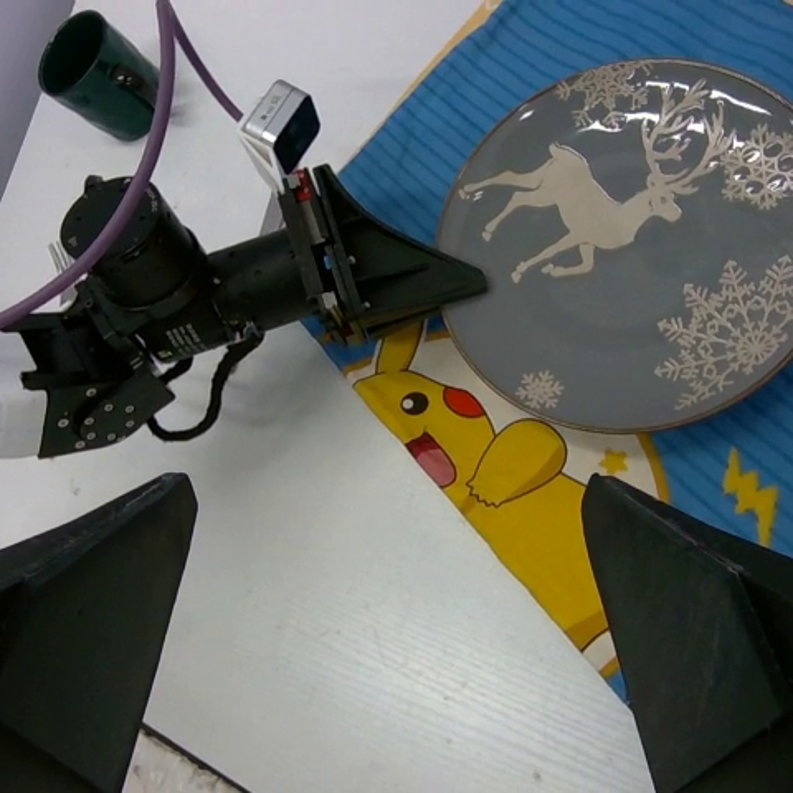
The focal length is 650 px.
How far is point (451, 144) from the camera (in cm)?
48.1
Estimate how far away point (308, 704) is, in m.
0.43
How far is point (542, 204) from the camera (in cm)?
39.4
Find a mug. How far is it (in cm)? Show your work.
Pixel: (101, 75)
Opposite edges: (80, 113), (130, 42)
Apparent span = sqrt((130 - 80)**2 + (113 - 42)**2) = 87 px
Physical span ~ 8.2 cm
Depth = focal length * physical span / apparent span = 650 * 8.2 / 87 = 61.3 cm
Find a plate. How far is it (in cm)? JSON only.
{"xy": [655, 248], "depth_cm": 36.5}
